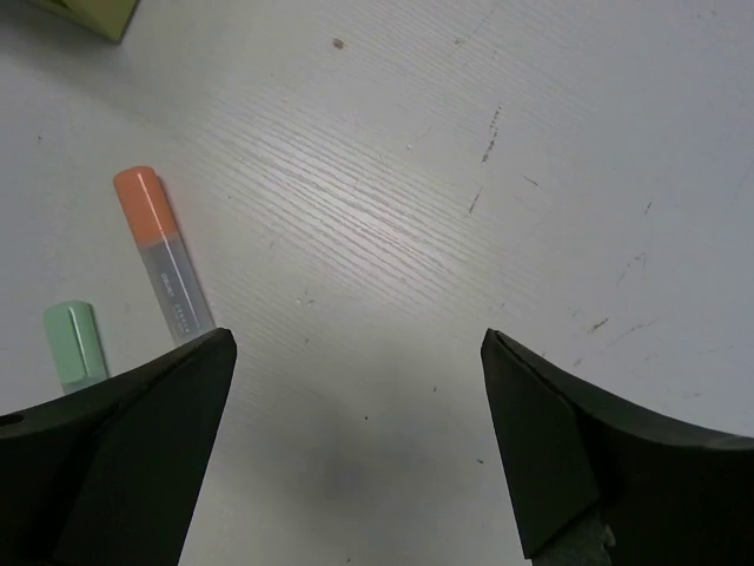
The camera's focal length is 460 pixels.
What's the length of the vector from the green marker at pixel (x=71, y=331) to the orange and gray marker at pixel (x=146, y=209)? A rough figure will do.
8 cm

